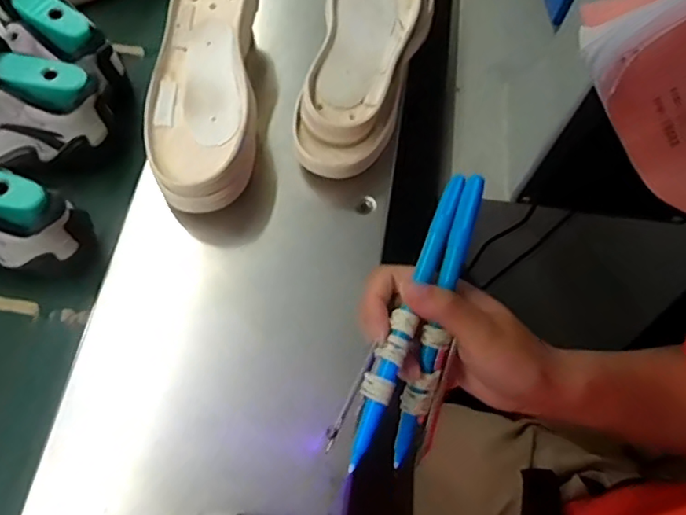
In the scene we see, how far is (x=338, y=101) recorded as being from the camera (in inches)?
20.04

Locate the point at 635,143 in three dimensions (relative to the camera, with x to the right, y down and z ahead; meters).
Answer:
(0.203, -0.080, 0.403)

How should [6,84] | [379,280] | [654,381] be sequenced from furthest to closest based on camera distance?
1. [6,84]
2. [654,381]
3. [379,280]

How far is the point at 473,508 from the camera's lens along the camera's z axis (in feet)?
1.621

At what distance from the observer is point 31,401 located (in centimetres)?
47.3

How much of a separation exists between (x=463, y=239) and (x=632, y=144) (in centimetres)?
18.6

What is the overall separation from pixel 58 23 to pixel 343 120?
27.0 cm

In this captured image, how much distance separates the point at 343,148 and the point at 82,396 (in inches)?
11.95

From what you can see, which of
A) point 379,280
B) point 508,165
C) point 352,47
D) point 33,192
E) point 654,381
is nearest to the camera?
point 379,280

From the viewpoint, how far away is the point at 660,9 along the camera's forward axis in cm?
33.3

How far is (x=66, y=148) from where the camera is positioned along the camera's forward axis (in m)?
0.519

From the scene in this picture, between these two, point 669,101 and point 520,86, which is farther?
point 520,86

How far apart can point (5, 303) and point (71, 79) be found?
0.677ft

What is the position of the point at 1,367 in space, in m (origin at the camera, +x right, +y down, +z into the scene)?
(-0.293, 0.094, 0.473)

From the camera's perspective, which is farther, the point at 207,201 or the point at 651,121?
the point at 207,201

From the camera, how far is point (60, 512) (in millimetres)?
415

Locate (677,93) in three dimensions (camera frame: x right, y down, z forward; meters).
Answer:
(0.216, -0.107, 0.376)

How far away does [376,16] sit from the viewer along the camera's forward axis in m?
0.546

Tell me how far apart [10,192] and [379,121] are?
316 mm

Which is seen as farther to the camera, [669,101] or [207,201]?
[207,201]

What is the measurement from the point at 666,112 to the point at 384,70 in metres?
0.235

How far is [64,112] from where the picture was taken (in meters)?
0.489

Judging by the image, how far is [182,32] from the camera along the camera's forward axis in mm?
523
